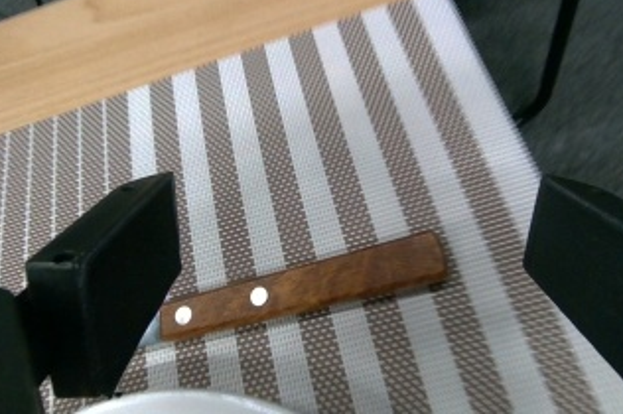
A ruler laid along the brown wooden handle at pixel (306,286) would read about 9.8 centimetres.
The real width of the brown wooden handle at pixel (306,286) is roughly 1.5 centimetres.
In the comparison between the striped placemat at pixel (306,138) and the brown wooden handle at pixel (306,286), the closer to the camera is the brown wooden handle.
